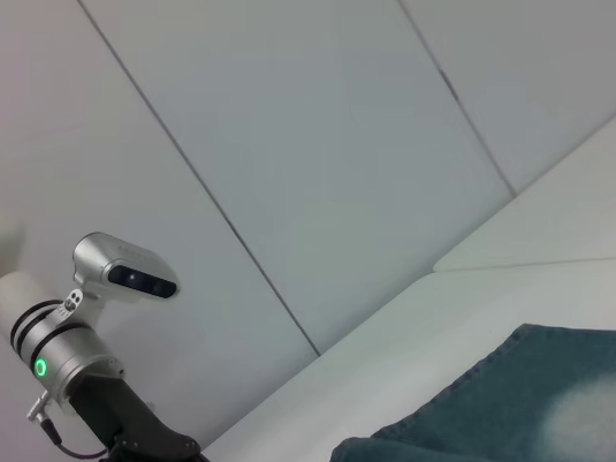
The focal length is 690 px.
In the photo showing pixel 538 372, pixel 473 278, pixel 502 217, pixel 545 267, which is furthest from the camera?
pixel 502 217

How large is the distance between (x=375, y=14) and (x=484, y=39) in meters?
0.179

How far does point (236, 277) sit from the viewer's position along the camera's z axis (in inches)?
36.23

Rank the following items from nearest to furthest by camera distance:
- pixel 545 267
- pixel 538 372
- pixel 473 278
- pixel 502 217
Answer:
pixel 538 372 → pixel 545 267 → pixel 473 278 → pixel 502 217

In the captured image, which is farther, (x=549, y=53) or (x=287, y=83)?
(x=549, y=53)

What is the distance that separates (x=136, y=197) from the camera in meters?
0.880

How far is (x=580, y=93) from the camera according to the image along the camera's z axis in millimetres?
1112

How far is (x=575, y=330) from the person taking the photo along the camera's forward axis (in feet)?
1.888

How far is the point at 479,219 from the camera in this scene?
104.5cm

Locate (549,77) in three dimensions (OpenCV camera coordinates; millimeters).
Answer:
(376, -238, 1093)

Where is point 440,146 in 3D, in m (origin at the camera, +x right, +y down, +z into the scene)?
(0.195, -0.124, 1.027)

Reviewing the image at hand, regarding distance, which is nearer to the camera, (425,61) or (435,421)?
(435,421)

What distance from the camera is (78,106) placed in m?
0.860

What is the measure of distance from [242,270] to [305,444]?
11.11 inches

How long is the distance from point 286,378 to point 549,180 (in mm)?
487

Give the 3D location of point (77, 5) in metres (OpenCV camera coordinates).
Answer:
(-0.281, -0.275, 0.863)

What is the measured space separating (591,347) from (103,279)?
0.401 meters

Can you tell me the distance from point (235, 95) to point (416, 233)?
32.3cm

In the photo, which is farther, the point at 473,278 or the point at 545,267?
the point at 473,278

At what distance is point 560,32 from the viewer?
43.38 inches

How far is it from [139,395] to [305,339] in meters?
0.227

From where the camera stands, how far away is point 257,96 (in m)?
0.935

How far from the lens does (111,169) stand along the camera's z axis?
87.1 cm
